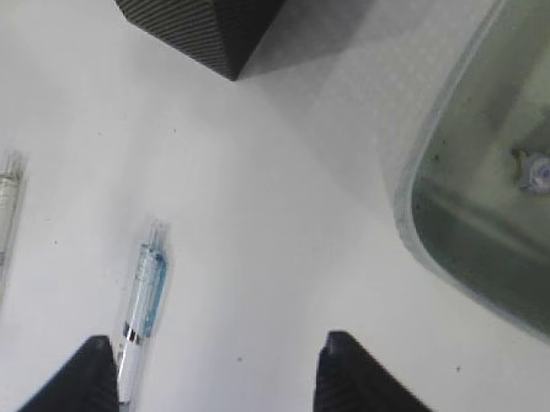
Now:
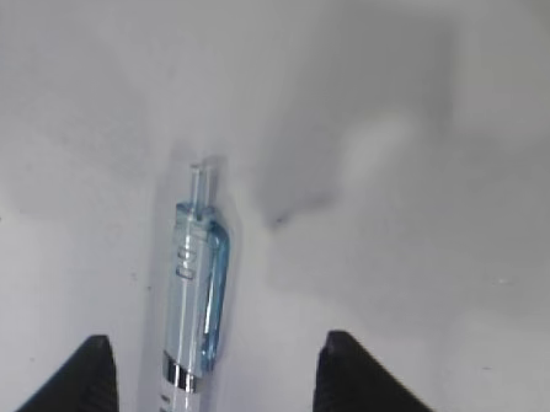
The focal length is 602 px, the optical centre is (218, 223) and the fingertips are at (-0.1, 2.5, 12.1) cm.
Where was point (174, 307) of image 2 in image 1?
[132, 296]
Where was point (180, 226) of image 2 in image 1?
[141, 255]
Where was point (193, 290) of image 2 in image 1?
[144, 288]
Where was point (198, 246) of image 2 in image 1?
[149, 265]
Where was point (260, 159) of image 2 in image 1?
[187, 224]
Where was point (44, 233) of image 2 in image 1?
[75, 252]
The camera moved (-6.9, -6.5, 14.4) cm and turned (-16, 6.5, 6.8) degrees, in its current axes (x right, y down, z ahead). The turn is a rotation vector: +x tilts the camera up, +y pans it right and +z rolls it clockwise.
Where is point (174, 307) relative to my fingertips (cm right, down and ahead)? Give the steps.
In image 1: (132, 296)
Lens distortion: small
Corrected for the turn = (132, 296) rotated by (16, -6.5, -6.8) degrees = (60, 141)
Shift in y = 141 - 307 = -166 px
Pixels from centre = 141 - 223 = -82 px
Depth = (focal length × move down - pixels from centre × move ahead) / shift = (602 × (-6.5) - (-82) × 14.4) / (-166) = (-3913 - (-1180.8)) / (-166) = -2732.2 / (-166) = 16.5 cm
Right of the camera = (x - centre x) × depth / focal length = (174 - 218) × 16.5 / 602 = -1.2 cm
Down from the camera = (y - centre y) × depth / focal length = (307 - 223) × 16.5 / 602 = 2.3 cm
Offset = (right, down, depth) - fingertips = (-1.2, 2.3, 16.5) - (-0.1, 2.5, 12.1) = (-1.1, -0.2, 4.4) cm
Between the fingers? no
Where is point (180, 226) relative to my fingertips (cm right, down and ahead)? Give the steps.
In image 1: (141, 255)
Lens distortion: small
Corrected for the turn = (141, 255) rotated by (16, -6.5, -6.8) degrees = (62, 97)
Shift in y = 97 - 226 = -129 px
Pixels from centre = 97 - 223 = -126 px
Depth = (focal length × move down - pixels from centre × move ahead) / shift = (602 × (-6.5) - (-126) × 14.4) / (-129) = (-3913 - (-1814.4)) / (-129) = -2098.6 / (-129) = 16.3 cm
Right of the camera = (x - centre x) × depth / focal length = (180 - 218) × 16.3 / 602 = -1.0 cm
Down from the camera = (y - centre y) × depth / focal length = (226 - 223) × 16.3 / 602 = 0.1 cm
Offset = (right, down, depth) - fingertips = (-1.0, 0.1, 16.3) - (-0.1, 2.5, 12.1) = (-0.9, -2.4, 4.2) cm
Between the fingers? no
